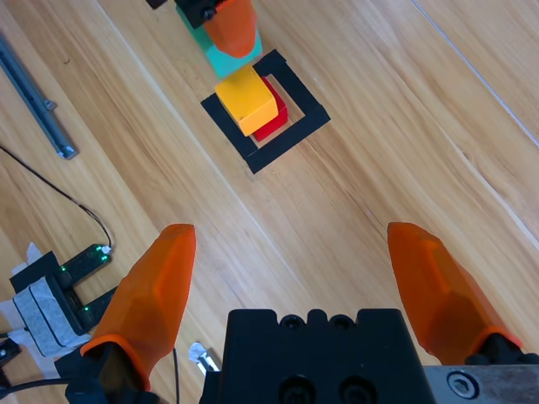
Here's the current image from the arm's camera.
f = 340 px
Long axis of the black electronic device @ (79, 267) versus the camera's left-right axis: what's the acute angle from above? ~33 deg
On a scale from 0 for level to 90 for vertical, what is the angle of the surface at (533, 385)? ~49 deg
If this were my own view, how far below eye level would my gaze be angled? ~81 deg
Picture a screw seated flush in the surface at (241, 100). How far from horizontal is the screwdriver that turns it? ~89 deg
